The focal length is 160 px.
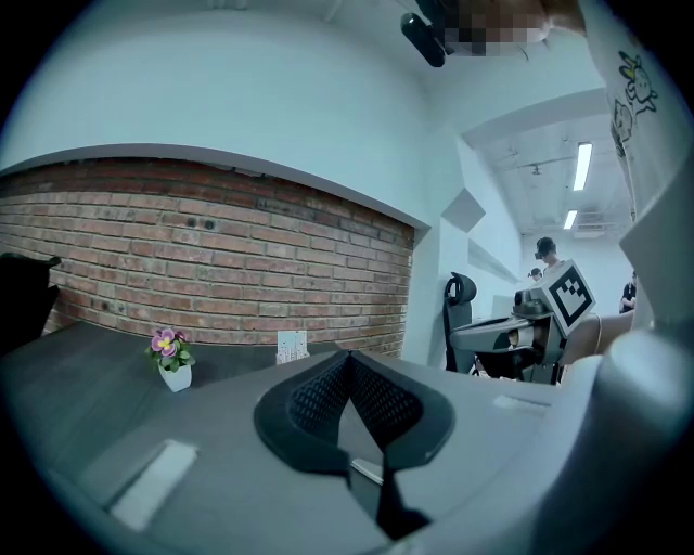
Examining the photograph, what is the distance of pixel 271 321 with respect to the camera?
0.598 metres

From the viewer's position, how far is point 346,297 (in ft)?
2.505

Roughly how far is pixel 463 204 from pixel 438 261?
0.379m

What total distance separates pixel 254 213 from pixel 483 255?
2.018 meters

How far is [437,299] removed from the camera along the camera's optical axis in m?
0.835

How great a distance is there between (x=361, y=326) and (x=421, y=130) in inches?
52.77

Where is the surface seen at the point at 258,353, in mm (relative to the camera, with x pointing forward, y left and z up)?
(508, 322, -281)

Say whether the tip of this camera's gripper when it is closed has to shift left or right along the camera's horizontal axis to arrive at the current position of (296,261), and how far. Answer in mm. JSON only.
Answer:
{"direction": "left", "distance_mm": 220}

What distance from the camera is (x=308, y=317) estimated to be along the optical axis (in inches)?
26.55

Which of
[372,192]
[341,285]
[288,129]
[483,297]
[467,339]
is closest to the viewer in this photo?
[467,339]

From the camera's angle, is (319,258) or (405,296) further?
(405,296)

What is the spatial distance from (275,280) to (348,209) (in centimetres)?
45.9

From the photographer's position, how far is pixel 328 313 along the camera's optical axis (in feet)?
2.358

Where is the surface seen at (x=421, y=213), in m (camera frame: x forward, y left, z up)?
(0.829, -0.395, 0.342)

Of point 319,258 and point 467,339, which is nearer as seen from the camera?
point 467,339

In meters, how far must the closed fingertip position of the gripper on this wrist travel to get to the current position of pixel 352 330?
0.714

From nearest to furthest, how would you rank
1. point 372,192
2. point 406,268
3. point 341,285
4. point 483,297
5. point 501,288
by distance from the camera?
point 372,192, point 341,285, point 406,268, point 483,297, point 501,288

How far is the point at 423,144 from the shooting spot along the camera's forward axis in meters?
0.867

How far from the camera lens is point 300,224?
0.644 meters

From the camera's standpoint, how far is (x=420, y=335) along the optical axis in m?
0.884

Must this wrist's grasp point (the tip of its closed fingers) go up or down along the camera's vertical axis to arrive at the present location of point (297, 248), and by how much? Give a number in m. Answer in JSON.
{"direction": "up", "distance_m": 0.160}

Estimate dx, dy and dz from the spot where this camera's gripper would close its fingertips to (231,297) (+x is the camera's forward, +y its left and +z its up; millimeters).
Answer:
(412, 437, -29)

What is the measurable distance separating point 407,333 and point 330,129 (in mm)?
1138

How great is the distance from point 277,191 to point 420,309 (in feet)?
3.091

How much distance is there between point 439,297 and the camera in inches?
33.22

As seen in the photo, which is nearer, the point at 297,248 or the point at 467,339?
the point at 467,339

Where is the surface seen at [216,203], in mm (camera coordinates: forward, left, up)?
(474, 485, 263)
